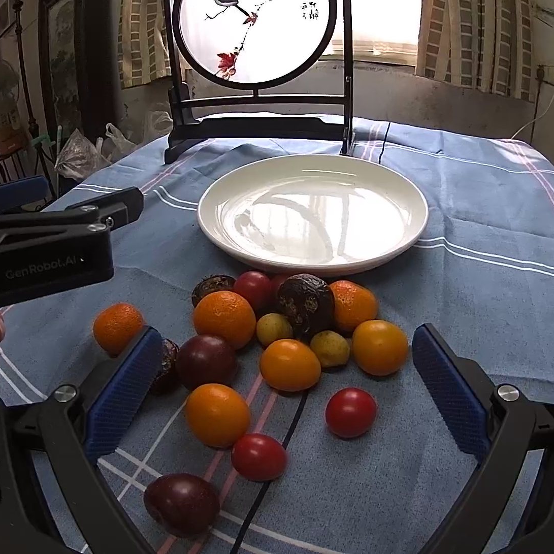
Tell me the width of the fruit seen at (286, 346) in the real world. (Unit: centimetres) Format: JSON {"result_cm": 3.9}
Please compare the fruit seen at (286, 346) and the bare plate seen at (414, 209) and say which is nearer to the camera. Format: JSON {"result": "fruit"}
